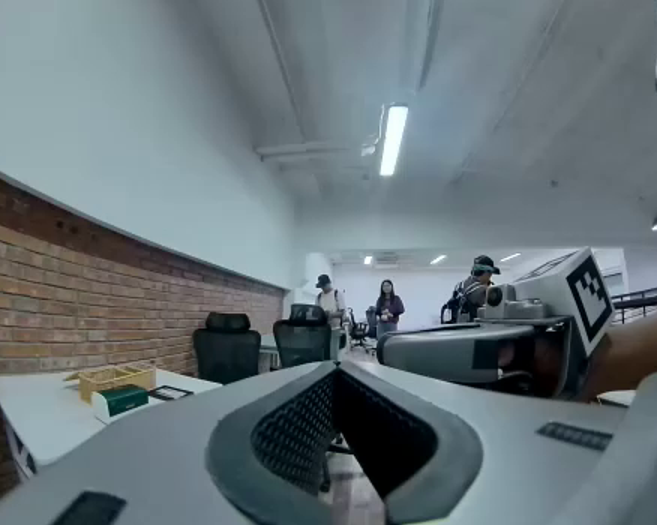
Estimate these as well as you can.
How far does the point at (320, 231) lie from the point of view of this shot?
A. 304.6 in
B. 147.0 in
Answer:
B. 147.0 in
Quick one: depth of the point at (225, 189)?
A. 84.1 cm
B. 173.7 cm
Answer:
B. 173.7 cm
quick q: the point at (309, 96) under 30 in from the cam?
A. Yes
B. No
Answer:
B. No
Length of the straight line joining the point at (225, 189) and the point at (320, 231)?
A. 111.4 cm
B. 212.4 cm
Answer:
B. 212.4 cm
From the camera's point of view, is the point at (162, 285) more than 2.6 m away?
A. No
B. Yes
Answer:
A. No
